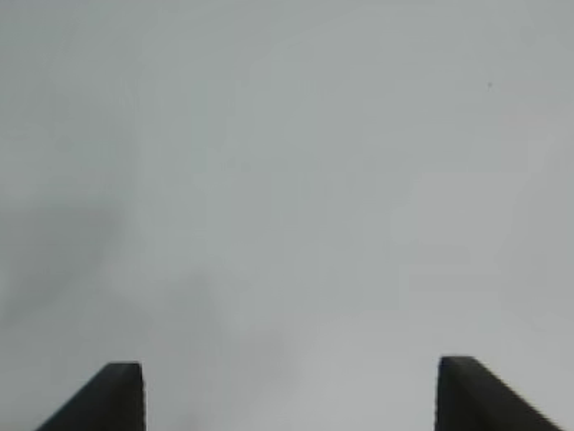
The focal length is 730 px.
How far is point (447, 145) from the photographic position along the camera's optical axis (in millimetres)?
447

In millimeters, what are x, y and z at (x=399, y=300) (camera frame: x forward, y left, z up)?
(373, -57, -43)

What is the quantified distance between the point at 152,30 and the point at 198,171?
150 mm

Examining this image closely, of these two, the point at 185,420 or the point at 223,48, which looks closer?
the point at 185,420

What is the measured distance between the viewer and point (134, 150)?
0.449m

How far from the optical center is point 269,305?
0.372 m

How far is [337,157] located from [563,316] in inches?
6.12

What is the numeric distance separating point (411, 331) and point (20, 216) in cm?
22.5

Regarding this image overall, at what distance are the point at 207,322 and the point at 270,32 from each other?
247 millimetres

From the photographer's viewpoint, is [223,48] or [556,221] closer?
[556,221]

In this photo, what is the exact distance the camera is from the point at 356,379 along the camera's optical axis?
1.127 feet

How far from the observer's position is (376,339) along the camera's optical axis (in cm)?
35.8

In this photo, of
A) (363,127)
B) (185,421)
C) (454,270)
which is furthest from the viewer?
(363,127)

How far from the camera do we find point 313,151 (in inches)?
17.57

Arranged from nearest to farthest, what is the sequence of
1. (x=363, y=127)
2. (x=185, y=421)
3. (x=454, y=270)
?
1. (x=185, y=421)
2. (x=454, y=270)
3. (x=363, y=127)

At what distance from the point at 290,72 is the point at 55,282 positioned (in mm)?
213

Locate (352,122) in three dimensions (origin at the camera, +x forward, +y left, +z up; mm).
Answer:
(462, -41, 58)

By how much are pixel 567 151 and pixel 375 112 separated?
0.382 feet

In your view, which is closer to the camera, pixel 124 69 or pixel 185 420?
pixel 185 420

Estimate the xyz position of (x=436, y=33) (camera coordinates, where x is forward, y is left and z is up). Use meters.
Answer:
(0.522, -0.105, 0.128)

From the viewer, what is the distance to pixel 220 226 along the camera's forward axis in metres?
0.408

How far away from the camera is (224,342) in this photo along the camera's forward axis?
14.09 inches

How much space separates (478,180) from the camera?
16.84 inches
